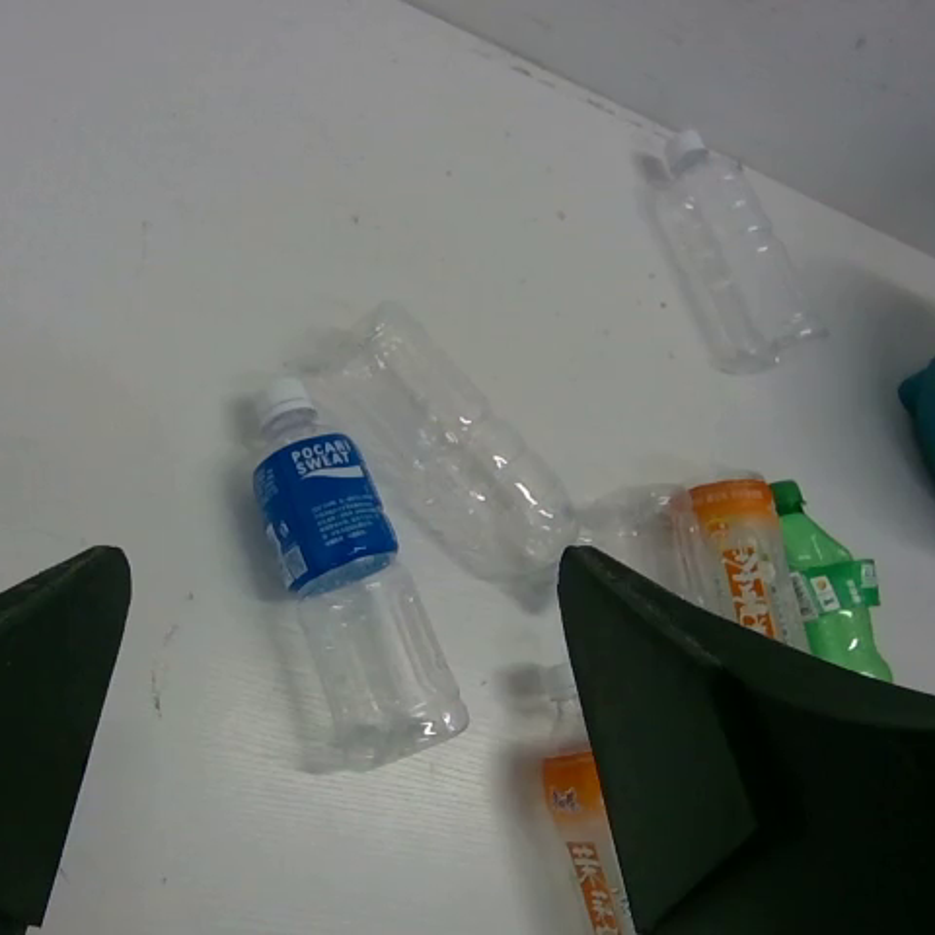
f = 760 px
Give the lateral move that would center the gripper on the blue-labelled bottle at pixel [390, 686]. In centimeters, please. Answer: right: 1.6 cm
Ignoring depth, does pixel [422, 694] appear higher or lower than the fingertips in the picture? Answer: lower
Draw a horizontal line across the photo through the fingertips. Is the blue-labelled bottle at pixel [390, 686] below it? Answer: yes
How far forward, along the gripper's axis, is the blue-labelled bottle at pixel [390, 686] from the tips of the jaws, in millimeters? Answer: 91 mm
